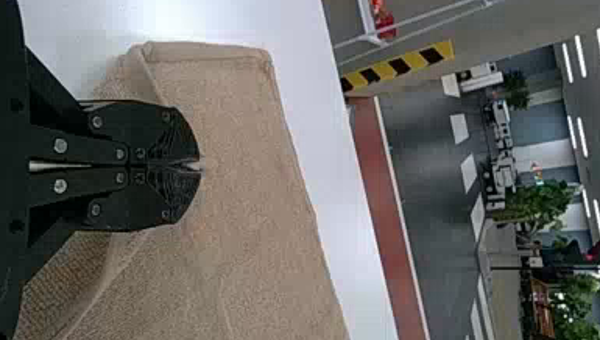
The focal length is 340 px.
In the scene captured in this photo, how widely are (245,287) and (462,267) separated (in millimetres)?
5309

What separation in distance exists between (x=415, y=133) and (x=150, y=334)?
4.149m

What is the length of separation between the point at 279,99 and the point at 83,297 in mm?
266

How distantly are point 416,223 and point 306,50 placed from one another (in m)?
3.353

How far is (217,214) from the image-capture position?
11.46 inches

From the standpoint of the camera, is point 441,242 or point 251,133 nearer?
point 251,133

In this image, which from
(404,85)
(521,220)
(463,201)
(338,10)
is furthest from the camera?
(521,220)

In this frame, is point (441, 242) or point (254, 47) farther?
point (441, 242)

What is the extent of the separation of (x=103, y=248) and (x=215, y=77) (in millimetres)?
176

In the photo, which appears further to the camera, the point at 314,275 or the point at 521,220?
the point at 521,220

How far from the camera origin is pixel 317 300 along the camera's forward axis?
1.255 ft

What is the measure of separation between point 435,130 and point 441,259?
1.953 metres

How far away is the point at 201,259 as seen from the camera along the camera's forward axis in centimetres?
27.1

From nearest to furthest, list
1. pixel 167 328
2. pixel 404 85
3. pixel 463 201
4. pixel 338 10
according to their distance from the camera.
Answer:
pixel 167 328, pixel 338 10, pixel 404 85, pixel 463 201

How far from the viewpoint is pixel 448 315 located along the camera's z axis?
12.706 ft

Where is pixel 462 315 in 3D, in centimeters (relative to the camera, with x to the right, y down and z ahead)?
(213.5, 191.9, 436.1)

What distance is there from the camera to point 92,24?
239 millimetres

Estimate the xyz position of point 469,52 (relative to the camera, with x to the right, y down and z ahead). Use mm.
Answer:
(963, -668, 1859)

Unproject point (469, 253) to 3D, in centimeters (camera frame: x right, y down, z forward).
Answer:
(278.0, 136.3, 541.2)

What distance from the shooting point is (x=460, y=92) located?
7819 millimetres

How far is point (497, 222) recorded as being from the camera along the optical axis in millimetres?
7717

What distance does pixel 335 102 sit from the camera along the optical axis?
1.667 feet

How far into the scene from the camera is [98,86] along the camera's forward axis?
0.771ft
